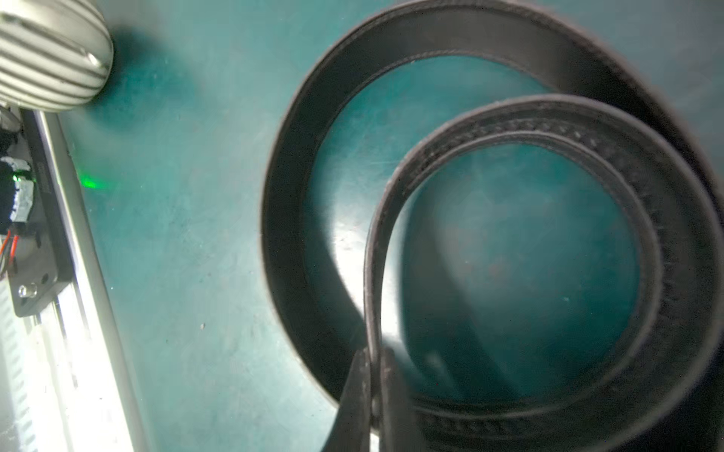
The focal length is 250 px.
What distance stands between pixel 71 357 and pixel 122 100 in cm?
21.1

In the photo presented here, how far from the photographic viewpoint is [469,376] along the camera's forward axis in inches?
4.87

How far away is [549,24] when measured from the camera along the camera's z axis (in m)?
0.109

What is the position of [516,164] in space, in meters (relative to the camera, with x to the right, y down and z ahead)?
(0.073, -0.026, 0.121)

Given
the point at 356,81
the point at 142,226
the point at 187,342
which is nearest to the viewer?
the point at 356,81

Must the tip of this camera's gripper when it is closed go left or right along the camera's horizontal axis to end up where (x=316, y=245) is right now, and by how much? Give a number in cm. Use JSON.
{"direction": "left", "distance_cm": 2.9}

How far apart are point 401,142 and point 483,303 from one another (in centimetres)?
8.8

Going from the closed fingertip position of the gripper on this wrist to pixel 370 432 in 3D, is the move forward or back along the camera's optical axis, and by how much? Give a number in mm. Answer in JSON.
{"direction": "back", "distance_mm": 30}

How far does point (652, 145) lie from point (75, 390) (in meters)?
0.397

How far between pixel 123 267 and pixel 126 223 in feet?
0.112

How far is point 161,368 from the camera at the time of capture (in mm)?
185

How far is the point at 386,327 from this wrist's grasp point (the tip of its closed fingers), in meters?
0.040

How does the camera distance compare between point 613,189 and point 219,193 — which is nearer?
point 613,189

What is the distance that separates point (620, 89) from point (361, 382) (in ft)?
0.482

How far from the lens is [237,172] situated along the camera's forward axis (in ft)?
0.579

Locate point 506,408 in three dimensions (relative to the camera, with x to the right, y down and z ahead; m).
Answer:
(0.064, 0.077, 0.113)

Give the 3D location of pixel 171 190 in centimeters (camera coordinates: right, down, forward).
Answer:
(-14.9, -2.4, 19.6)

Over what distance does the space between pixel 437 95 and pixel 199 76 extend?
7.21 inches

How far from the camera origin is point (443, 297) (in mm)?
129

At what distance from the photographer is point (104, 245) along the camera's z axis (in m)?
0.217

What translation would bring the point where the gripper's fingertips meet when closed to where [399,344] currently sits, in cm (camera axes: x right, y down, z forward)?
(1.8, 0.8, 3.6)

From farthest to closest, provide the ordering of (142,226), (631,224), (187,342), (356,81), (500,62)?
1. (142,226)
2. (187,342)
3. (356,81)
4. (500,62)
5. (631,224)

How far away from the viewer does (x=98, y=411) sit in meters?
0.198

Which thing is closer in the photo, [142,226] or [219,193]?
[219,193]

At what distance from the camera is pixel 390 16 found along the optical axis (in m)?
0.123

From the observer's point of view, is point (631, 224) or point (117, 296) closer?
point (631, 224)

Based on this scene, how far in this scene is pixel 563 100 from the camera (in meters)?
0.096
